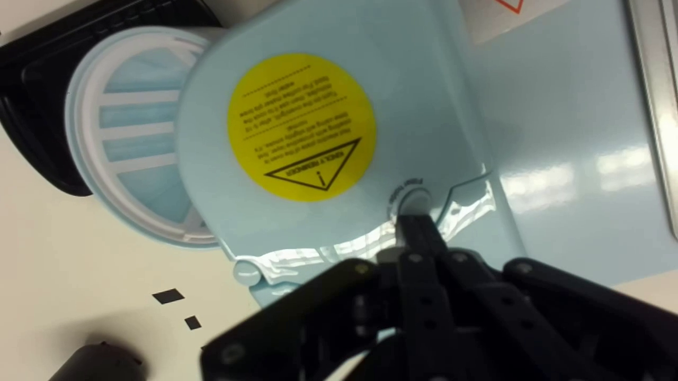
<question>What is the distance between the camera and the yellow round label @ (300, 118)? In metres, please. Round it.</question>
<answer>0.16 m</answer>
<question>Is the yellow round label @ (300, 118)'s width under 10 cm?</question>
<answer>yep</answer>
